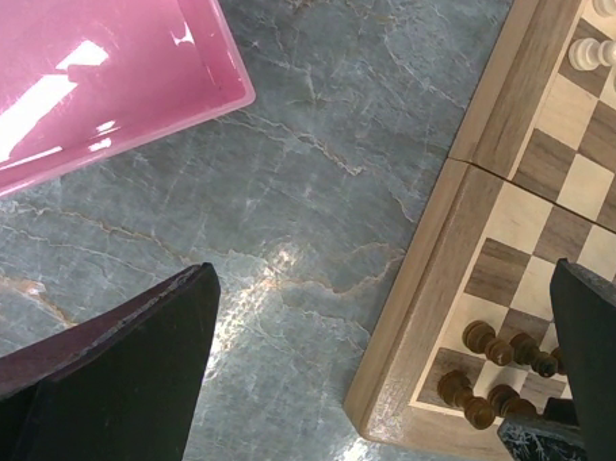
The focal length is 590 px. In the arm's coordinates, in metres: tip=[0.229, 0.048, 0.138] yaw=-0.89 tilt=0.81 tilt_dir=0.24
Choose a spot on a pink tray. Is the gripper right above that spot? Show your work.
Pink tray: at (20, 45)
Where the gripper would land: (269, 198)
Error right in the picture ≈ -0.091 m
Error up in the picture ≈ 0.065 m
Picture right, in the arm's axes = (cos(yaw), sin(yaw)) = (cos(-0.89), sin(-0.89)) = (0.629, -0.777)
Picture up, in the arm's axes = (-sin(yaw), cos(yaw)) = (0.777, 0.629)
Move = error right × picture right + error up × picture up = -0.091 × (0.629, -0.777) + 0.065 × (0.777, 0.629) = (-0.007, 0.112) m
Target = tip + move = (0.229, 0.048) + (-0.007, 0.112) = (0.222, 0.160) m
Length of the move = √((-0.007)² + 0.112²) = 0.112 m
Lined up (within 0.02 m)? 0.112 ≥ 0.02, so no
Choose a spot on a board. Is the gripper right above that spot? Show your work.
Board: at (570, 183)
Where the gripper would land: (269, 198)
Error right in the picture ≈ 0.150 m
Error up in the picture ≈ 0.001 m
Picture right, in the arm's axes = (cos(yaw), sin(yaw)) = (cos(-0.89), sin(-0.89)) = (0.629, -0.777)
Picture up, in the arm's axes = (-sin(yaw), cos(yaw)) = (0.777, 0.629)
Move = error right × picture right + error up × picture up = 0.150 × (0.629, -0.777) + 0.001 × (0.777, 0.629) = (0.095, -0.116) m
Target = tip + move = (0.229, 0.048) + (0.095, -0.116) = (0.324, -0.068) m
Length of the move = √(0.095² + (-0.116)²) = 0.150 m
Lined up (within 0.02 m)? 0.150 ≥ 0.02, so no
